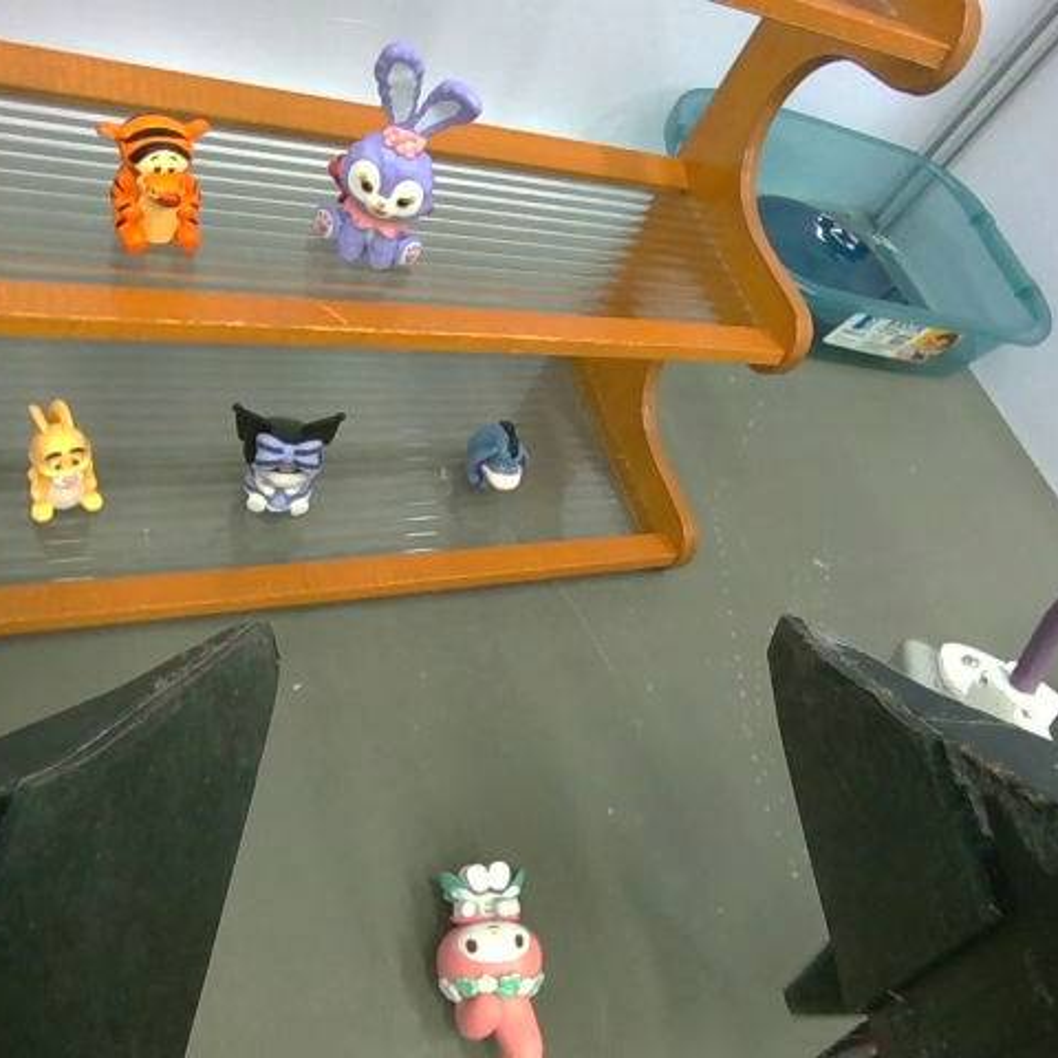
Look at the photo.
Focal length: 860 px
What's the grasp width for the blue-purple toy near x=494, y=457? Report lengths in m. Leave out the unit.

0.035

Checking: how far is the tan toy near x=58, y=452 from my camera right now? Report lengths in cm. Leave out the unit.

36.2

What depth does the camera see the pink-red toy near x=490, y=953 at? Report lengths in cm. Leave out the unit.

34.0

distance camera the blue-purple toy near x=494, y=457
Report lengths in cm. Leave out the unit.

47.1

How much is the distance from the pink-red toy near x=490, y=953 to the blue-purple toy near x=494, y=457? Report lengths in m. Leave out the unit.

0.245

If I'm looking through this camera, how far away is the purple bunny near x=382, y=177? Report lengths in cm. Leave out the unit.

31.8

